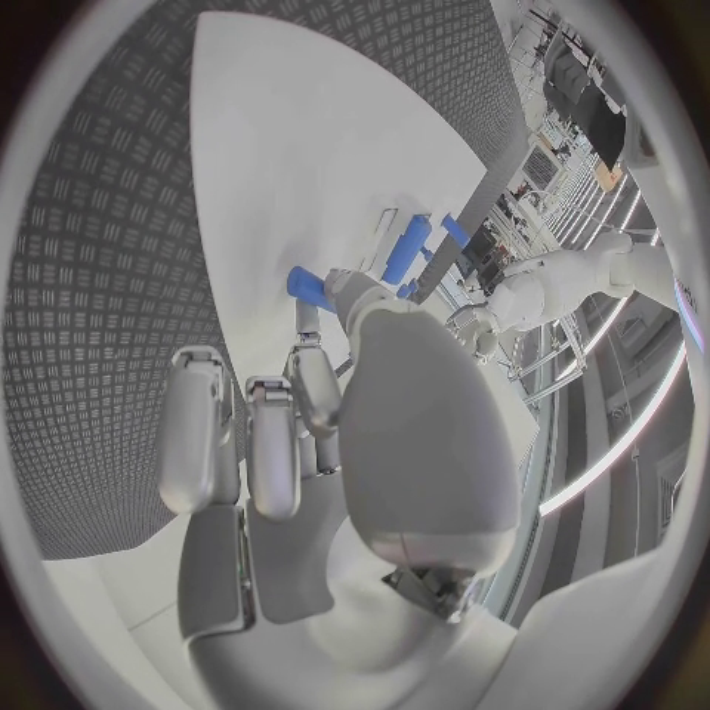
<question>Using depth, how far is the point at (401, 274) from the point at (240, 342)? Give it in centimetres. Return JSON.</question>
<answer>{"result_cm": 15.6}</answer>
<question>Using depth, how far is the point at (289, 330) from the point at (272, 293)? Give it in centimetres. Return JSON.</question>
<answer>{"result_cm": 5.1}</answer>
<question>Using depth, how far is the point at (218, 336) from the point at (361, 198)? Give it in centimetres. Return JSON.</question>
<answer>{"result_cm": 12.2}</answer>
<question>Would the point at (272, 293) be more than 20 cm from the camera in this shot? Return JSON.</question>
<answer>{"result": false}</answer>
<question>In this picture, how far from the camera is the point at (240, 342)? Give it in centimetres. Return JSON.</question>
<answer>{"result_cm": 13.2}</answer>
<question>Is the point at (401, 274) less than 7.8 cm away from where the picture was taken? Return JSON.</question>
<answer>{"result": false}</answer>
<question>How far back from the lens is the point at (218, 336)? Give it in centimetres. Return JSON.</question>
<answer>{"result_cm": 11.8}</answer>
